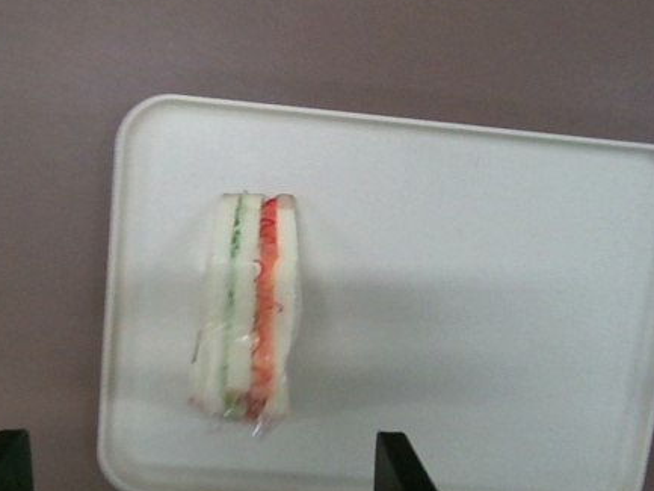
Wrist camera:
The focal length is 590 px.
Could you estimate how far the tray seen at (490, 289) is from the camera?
Roughly 15.5 inches.
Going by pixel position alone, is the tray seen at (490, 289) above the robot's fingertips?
Yes.
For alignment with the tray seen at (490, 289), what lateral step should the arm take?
Roughly 6.9 inches right.
